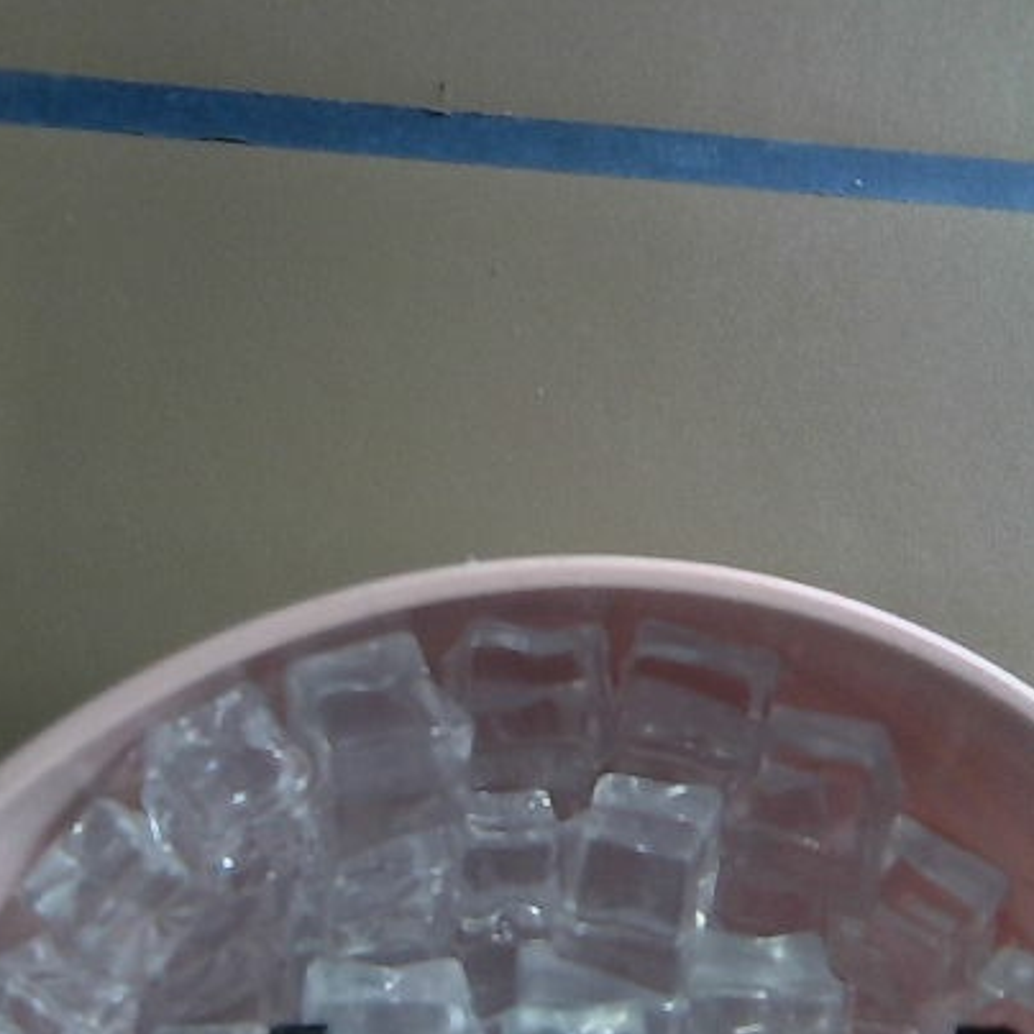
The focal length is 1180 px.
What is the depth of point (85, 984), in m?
0.17
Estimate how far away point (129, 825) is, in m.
0.17
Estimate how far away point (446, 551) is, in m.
0.23
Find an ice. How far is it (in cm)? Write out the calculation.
Location: (807, 822)
Edge pixels: (791, 930), (828, 715)
Apparent size = sqrt((828 - 791)^2 + (930 - 715)^2) = 218 px
Actual size: about 3.5 cm
Depth = focal length * actual size / apparent size = 1180 * 3.5 / 218 = 18.9 cm
